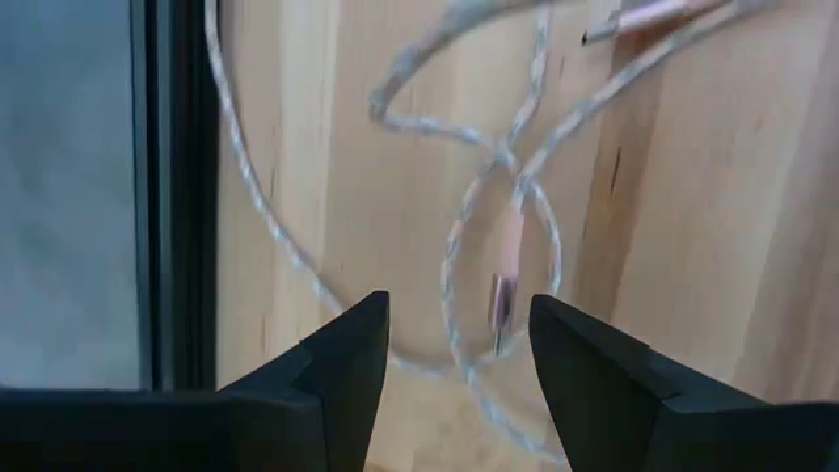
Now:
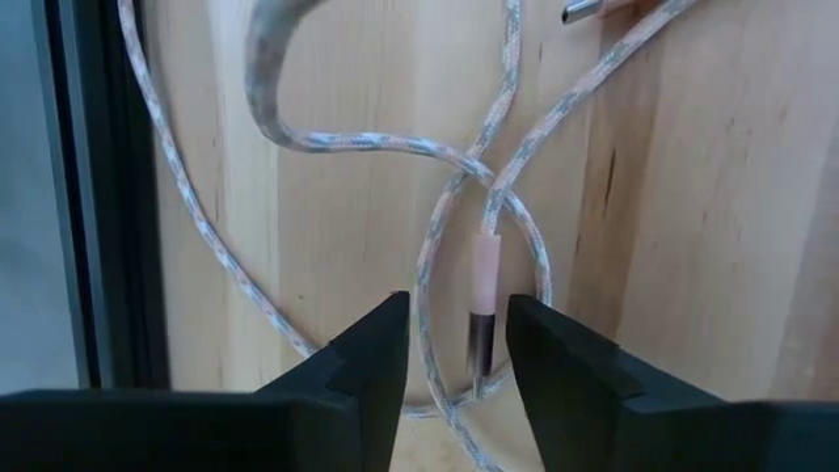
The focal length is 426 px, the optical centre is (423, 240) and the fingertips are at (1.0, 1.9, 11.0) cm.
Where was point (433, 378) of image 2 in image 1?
[455, 341]
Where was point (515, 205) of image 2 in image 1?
[537, 192]
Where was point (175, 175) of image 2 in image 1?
[238, 157]
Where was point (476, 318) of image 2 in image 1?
[498, 282]
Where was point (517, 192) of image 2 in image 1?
[539, 181]
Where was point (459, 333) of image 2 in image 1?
[482, 299]
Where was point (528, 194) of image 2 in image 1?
[547, 184]
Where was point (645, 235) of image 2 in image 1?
[642, 225]
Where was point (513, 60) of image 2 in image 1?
[539, 71]
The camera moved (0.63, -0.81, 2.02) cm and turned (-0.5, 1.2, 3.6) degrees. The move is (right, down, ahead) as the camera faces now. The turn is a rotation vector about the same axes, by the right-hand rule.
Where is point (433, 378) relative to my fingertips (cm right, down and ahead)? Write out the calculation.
Same point in image 1: (455, 341)
Lens distortion: small
Corrected for the turn = (455, 341) rotated by (0.5, -1.2, -3.6) degrees = (452, 335)
Disparity in y = 335 − 378 = -43 px
Pixels from centre = 335 − 240 = 95 px
Depth = (focal length × move down − pixels from centre × move ahead) ÷ disparity = (426 × (-0.81) − 95 × 2.02) ÷ (-43) = (-345.06 − 191.9) ÷ (-43) = -536.96 ÷ (-43) = 12.5 cm
Right of the camera = (x − centre x) × depth ÷ focal length = (433 − 423) × 12.5 ÷ 426 = 0.3 cm
Down from the camera = (y − centre y) × depth ÷ focal length = (378 − 240) × 12.5 ÷ 426 = 4.0 cm
Offset = (right, down, depth) − fingertips = (0.3, 4.0, 12.5) − (1.0, 1.9, 11.0) = (-0.7, 2.1, 1.5) cm
Would the fingertips close on that exact spot? no
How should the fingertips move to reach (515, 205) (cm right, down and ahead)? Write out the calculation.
Same point in image 1: (537, 192)
Lens distortion: small
Corrected for the turn = (537, 192) rotated by (0.5, -1.2, -3.6) degrees = (524, 182)
Disparity in y = 182 − 205 = -23 px
Pixels from centre = 182 − 240 = -58 px
Depth = (focal length × move down − pixels from centre × move ahead) ÷ disparity = (426 × (-0.81) − (-58) × 2.02) ÷ (-23) = (-345.06 − (-117.16)) ÷ (-23) = -227.9 ÷ (-23) = 9.9 cm
Right of the camera = (x − centre x) × depth ÷ focal length = (515 − 423) × 9.9 ÷ 426 = 2.1 cm
Down from the camera = (y − centre y) × depth ÷ focal length = (205 − 240) × 9.9 ÷ 426 = -0.8 cm
Offset = (right, down, depth) − fingertips = (2.1, -0.8, 9.9) − (1.0, 1.9, 11.0) = (1.1, -2.7, -1.1) cm
Would the fingertips close on that exact spot? no
